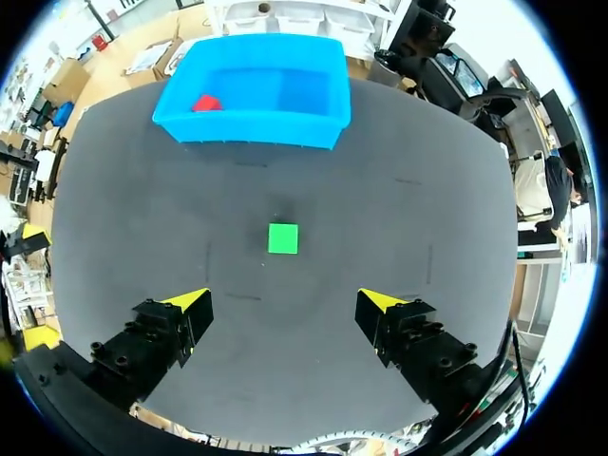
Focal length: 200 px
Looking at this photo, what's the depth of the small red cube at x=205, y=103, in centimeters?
That's 21.3 cm.
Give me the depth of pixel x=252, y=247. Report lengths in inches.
Maybe 8.9 in.
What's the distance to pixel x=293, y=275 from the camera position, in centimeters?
That's 22.3 cm.
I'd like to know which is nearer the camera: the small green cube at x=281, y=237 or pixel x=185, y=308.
That would be pixel x=185, y=308.
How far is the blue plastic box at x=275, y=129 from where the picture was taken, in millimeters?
It's 206 mm away.
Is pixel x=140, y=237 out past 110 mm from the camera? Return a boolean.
True
